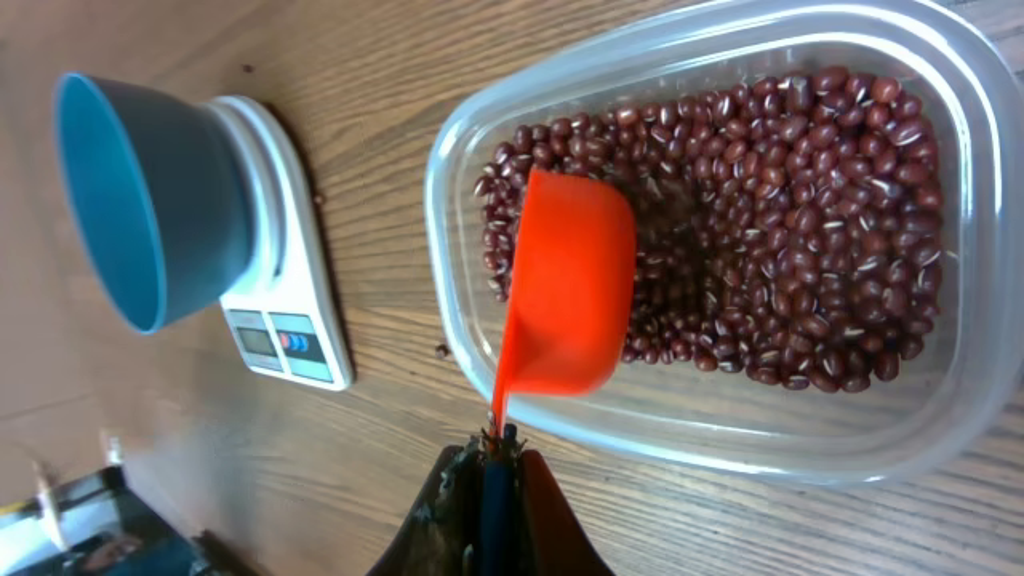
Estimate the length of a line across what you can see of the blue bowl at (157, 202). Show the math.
True size ≈ 13.9 cm
Edges: (115, 82), (199, 309)
Apparent size = √((199 - 115)² + (309 - 82)²) = 242 px
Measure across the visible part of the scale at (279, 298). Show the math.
True size ≈ 21.6 cm
Edges: (228, 96), (297, 381)
Apparent size = √((297 - 228)² + (381 - 96)²) = 293 px
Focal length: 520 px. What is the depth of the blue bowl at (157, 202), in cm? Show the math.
Depth = focal length · true size / apparent size = 520 · 13.9 / 242 = 29.9 cm
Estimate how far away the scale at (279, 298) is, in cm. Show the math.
Depth = focal length · true size / apparent size = 520 · 21.6 / 293 = 38.3 cm
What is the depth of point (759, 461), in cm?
13.2
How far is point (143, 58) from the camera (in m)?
0.49
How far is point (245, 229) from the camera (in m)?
0.34
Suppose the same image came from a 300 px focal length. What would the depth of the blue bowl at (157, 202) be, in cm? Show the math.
Depth = focal length · true size / apparent size = 300 · 13.9 / 242 = 17.2 cm
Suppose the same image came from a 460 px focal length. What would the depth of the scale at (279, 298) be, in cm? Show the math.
Depth = focal length · true size / apparent size = 460 · 21.6 / 293 = 33.9 cm
